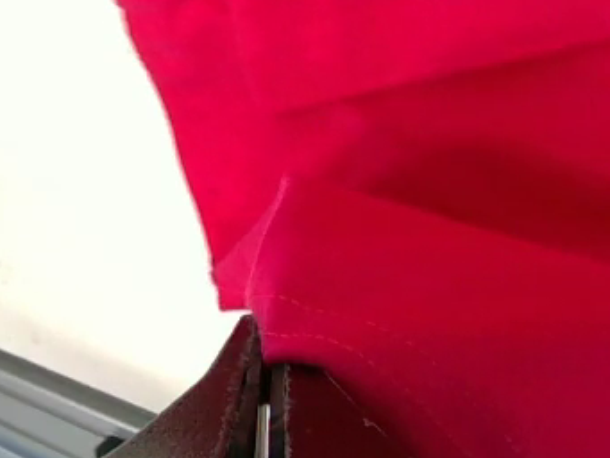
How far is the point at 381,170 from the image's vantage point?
22.7 cm

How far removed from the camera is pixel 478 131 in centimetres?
20.8

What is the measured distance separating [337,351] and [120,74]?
0.189m

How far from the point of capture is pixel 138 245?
309mm

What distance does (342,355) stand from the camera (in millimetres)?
119

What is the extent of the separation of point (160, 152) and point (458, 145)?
0.407ft

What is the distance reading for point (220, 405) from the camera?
3.81 inches

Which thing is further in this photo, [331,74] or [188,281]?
[188,281]

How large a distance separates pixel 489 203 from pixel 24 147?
0.215 m

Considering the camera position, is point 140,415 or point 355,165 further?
point 140,415

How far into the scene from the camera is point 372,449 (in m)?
0.081

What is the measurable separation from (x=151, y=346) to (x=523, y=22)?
228 millimetres

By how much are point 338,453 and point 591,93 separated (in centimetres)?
14.5

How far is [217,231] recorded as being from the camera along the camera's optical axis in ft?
0.900

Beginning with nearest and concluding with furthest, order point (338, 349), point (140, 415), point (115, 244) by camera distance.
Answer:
point (338, 349) → point (115, 244) → point (140, 415)

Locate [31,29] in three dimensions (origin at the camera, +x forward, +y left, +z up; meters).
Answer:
(0.285, 0.113, 0.082)

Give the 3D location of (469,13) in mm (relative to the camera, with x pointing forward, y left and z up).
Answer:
(190, -45, 59)

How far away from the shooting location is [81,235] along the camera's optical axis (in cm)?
32.5

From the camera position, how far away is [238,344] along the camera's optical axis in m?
0.127

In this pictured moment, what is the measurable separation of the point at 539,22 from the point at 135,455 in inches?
6.04

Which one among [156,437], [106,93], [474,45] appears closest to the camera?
[156,437]

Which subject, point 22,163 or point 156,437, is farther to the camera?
point 22,163

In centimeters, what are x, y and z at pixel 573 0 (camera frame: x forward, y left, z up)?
(17.7, -6.9, 5.9)
